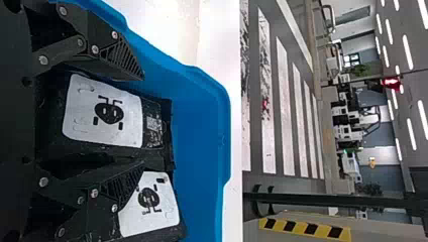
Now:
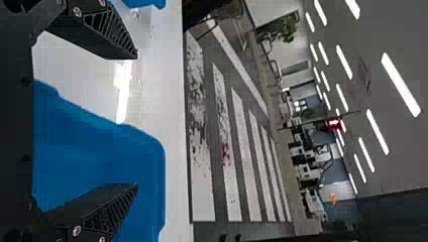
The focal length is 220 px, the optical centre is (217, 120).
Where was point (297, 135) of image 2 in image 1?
[342, 94]
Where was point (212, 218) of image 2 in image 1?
[248, 168]
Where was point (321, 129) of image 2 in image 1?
[373, 88]
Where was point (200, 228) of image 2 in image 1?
hidden
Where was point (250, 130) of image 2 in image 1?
[292, 85]
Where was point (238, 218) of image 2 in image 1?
[272, 170]
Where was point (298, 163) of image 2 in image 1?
[339, 124]
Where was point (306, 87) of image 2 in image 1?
[362, 39]
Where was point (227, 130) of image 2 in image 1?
[269, 84]
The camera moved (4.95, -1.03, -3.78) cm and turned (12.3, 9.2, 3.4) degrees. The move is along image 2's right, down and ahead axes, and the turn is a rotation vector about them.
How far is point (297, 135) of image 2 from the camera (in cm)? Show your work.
Match in image 1: (342, 94)
Lens distortion: small
With the camera's turn undone = (342, 94) rotated by (-12.3, -9.2, -3.4) degrees = (298, 136)
Parallax in x = 298 - 297 = 1 px, too small to triangulate
Depth ≈ 758.8 cm
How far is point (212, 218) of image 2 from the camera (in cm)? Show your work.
Match in image 1: (248, 168)
Lens distortion: small
With the camera's turn undone = (248, 168) rotated by (-12.3, -9.2, -3.4) degrees = (218, 219)
Parallax in x = 218 - 212 = 6 px, too small to triangulate
Depth ≈ 208.1 cm
